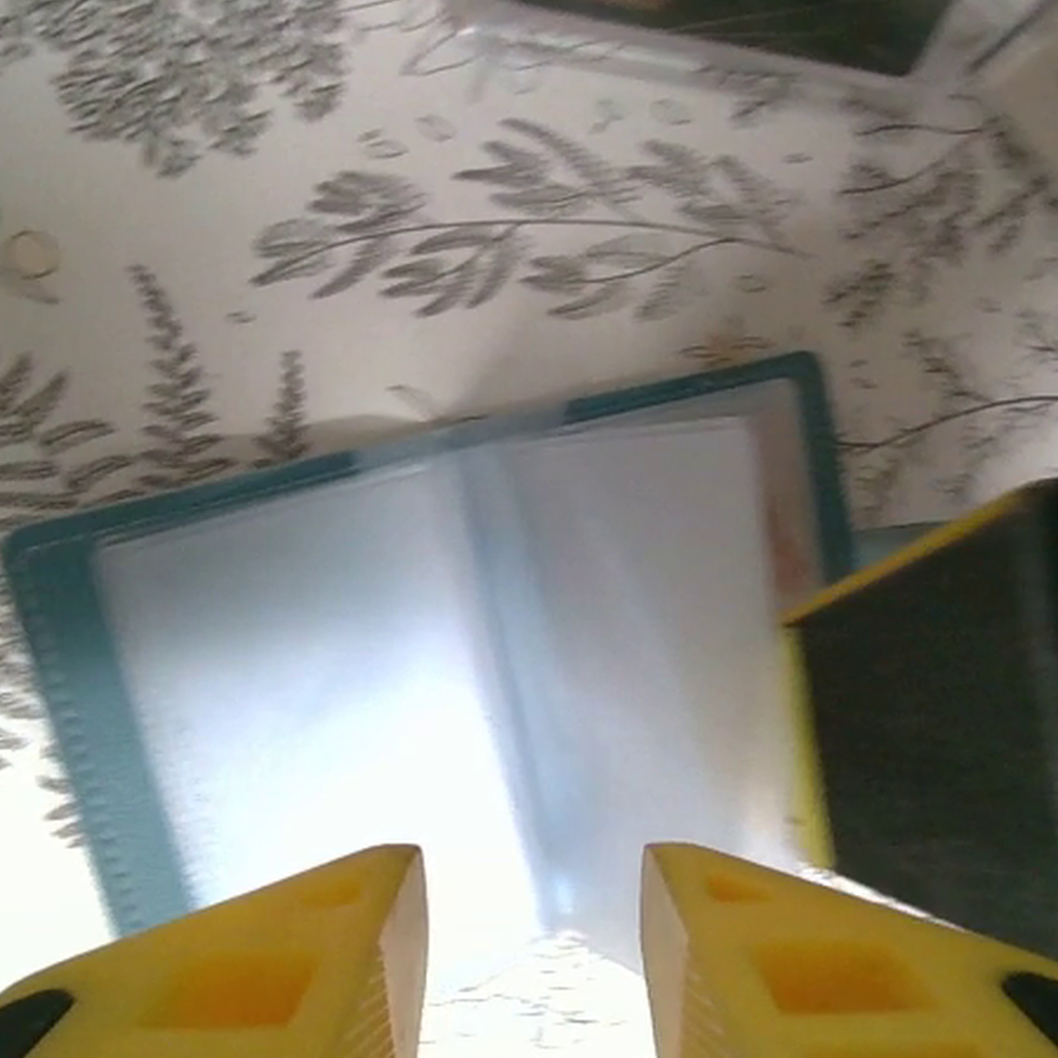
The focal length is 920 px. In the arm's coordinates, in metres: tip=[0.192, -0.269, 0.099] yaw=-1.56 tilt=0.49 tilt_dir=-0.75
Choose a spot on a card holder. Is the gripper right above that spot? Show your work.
Card holder: at (64, 663)
Where the gripper would land: (378, 686)
Gap right in the image ≈ -0.054 m
Gap up in the image ≈ 0.010 m
Image right, in the arm's axes = (cos(yaw), sin(yaw)) = (cos(-1.56), sin(-1.56)) = (0.011, -1.000)
Image up, in the arm's axes = (-sin(yaw), cos(yaw)) = (1.000, 0.011)
Move = gap right · image right + gap up · image up = -0.054 · (0.011, -1.000) + 0.010 · (1.000, 0.011) = (0.009, 0.054) m
Goal = tip + move = (0.192, -0.269) + (0.009, 0.054) = (0.201, -0.215) m
Distance to move = √(0.009² + 0.054²) = 0.055 m
Lined up (within 0.02 m)? 0.055 ≥ 0.02, so no
